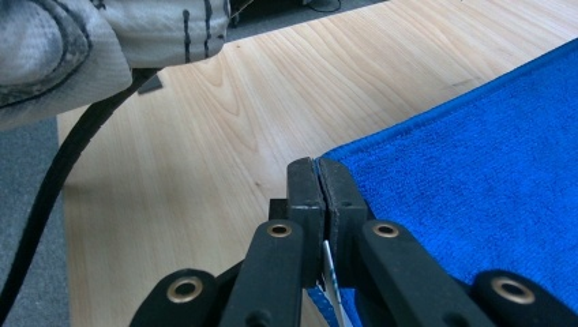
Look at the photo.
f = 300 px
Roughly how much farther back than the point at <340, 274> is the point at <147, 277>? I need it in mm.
83 millimetres
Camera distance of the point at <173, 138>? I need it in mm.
221 millimetres
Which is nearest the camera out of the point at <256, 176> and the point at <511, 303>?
the point at <511, 303>
